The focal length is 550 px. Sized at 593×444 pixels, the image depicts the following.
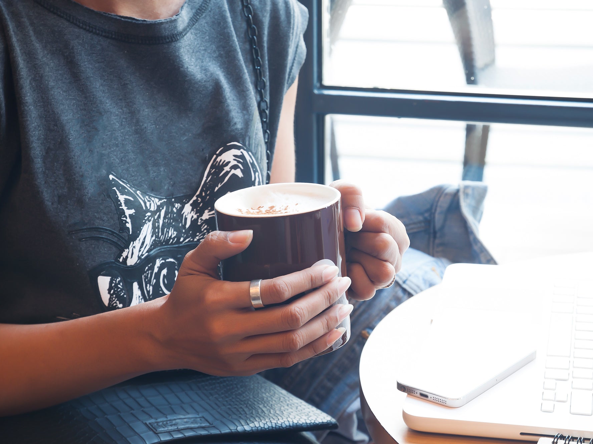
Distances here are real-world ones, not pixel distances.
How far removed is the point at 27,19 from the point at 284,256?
1.53ft

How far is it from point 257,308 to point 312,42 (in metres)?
1.17

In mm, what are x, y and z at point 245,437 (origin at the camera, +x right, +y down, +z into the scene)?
(-64, 270, 687)

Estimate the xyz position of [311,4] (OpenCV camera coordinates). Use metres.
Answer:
(0.04, -0.59, 1.50)

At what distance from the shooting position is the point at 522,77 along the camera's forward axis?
146cm

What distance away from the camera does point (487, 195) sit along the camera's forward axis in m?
1.56

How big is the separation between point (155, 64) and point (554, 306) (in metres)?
0.64

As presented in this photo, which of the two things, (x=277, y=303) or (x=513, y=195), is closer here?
(x=277, y=303)

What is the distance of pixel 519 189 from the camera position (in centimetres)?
157

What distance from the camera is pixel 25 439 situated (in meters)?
0.63

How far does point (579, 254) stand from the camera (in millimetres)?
935

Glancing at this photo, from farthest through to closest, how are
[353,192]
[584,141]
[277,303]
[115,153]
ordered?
[584,141] > [115,153] > [353,192] > [277,303]

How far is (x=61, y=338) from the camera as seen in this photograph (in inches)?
26.1

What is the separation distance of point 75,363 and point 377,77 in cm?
122

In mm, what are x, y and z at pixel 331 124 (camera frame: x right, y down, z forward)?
(104, -293, 1654)

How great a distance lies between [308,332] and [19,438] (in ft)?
1.23

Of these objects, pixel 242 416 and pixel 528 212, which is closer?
pixel 242 416

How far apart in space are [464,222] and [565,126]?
35 cm

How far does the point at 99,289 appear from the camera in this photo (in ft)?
2.45

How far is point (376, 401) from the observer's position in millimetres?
616

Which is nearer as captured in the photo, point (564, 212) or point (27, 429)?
point (27, 429)

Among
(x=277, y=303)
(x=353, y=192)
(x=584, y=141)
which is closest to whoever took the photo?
(x=277, y=303)

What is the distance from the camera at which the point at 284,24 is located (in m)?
0.97
